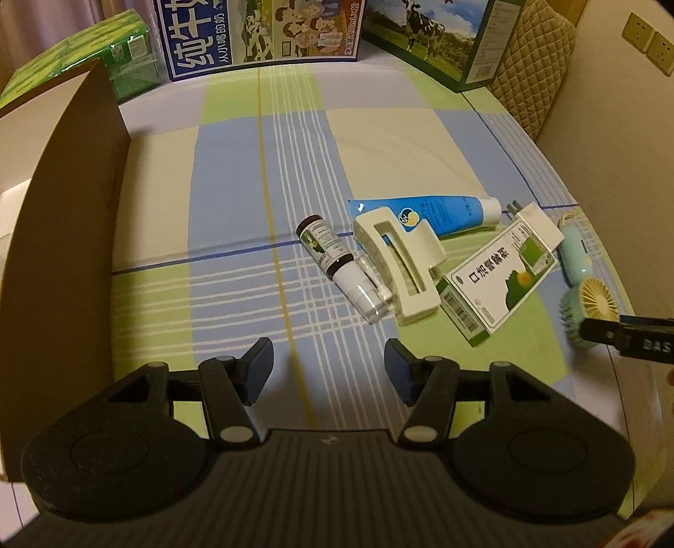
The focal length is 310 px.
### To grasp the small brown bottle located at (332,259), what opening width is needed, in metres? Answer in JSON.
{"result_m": 0.021}

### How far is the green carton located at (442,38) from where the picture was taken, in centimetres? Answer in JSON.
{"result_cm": 34.2}

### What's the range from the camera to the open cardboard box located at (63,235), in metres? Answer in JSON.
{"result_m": 0.147}

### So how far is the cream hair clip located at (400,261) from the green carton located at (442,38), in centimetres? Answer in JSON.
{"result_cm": 36.6}

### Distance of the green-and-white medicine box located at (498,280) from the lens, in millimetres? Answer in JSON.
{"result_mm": 214}

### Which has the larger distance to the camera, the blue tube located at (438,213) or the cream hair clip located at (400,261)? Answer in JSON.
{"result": "blue tube"}

